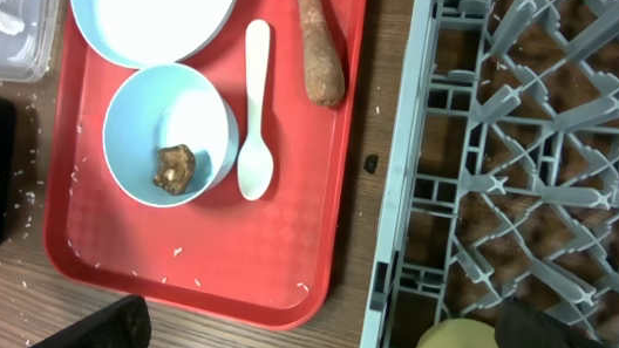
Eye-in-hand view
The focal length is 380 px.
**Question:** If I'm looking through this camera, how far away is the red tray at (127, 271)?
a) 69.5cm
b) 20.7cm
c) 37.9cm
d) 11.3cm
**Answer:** c)

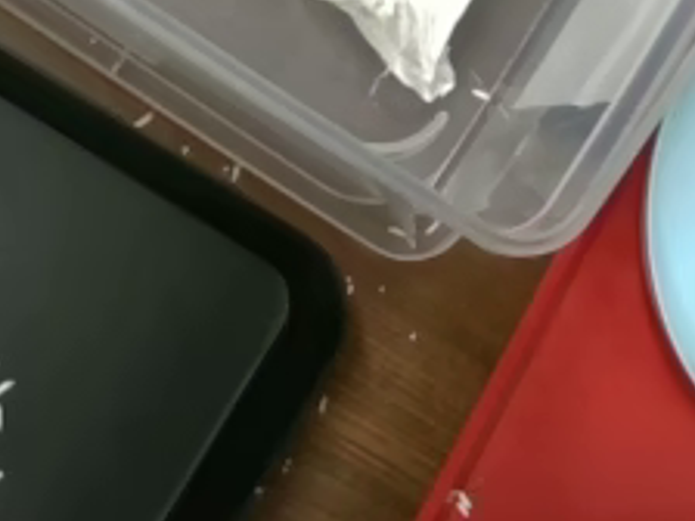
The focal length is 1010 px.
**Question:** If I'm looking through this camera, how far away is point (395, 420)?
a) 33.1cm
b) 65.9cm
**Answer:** a)

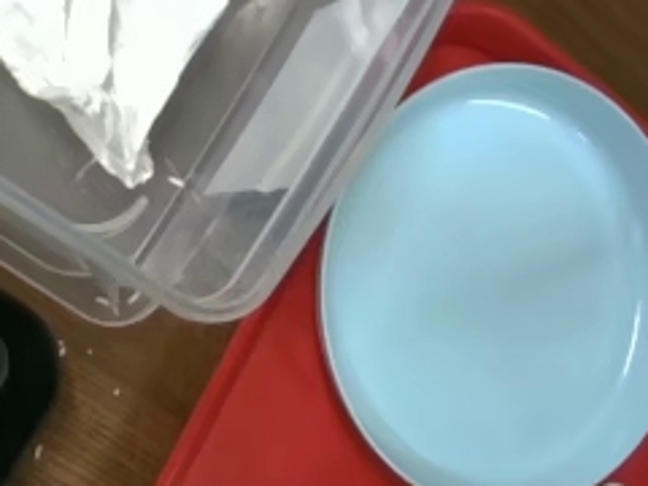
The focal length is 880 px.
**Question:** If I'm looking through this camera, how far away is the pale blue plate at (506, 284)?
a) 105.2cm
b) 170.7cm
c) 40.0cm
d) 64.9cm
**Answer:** c)

